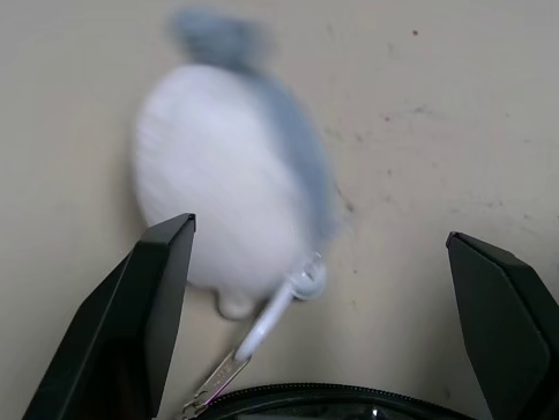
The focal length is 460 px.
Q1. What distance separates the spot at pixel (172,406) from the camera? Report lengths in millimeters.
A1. The camera is 186 mm from the spot at pixel (172,406).

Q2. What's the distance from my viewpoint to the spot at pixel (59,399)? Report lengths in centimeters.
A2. Roughly 6.6 cm from the viewpoint.

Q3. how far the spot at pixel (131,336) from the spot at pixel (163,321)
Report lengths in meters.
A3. Looks like 0.017 m.

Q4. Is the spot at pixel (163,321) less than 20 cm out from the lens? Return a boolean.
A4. true

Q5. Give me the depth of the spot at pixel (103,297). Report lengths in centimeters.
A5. Estimated at 8.7 cm.

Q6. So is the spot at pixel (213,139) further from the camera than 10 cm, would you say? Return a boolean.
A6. true

